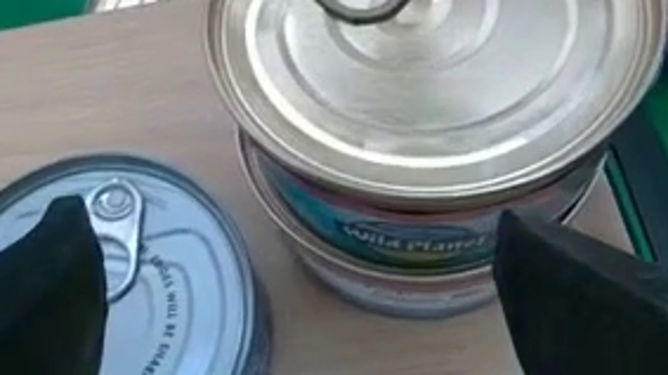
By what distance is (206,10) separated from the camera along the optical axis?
5.87 inches

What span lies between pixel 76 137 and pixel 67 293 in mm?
166

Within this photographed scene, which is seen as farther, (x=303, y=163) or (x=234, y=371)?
(x=234, y=371)

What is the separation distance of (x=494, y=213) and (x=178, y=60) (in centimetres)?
14.2

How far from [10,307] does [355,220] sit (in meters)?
0.081

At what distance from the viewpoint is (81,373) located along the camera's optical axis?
0.090 meters

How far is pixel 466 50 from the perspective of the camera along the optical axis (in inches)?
5.65

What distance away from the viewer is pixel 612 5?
14.4 cm

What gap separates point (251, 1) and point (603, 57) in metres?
0.066

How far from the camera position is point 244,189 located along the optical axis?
0.225 meters

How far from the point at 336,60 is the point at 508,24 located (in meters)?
0.032

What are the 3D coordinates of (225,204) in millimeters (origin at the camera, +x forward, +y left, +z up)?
(223, 32, -5)

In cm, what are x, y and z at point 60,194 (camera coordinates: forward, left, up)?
(19.5, 7.2, -0.2)

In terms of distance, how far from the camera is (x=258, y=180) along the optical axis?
0.177 metres

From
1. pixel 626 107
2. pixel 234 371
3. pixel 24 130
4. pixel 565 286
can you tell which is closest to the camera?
pixel 565 286

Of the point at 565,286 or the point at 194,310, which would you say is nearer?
the point at 565,286

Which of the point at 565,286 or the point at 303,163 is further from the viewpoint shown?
the point at 303,163

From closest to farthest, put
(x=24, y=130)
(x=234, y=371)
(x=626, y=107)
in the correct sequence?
(x=626, y=107) < (x=234, y=371) < (x=24, y=130)

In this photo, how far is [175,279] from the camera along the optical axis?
18.4 cm

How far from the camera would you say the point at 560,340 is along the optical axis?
0.312 ft

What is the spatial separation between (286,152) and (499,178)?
3.6cm

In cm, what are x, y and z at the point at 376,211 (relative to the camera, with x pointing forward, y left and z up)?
(13.8, -0.7, -0.4)

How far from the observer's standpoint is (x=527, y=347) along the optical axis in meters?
0.103
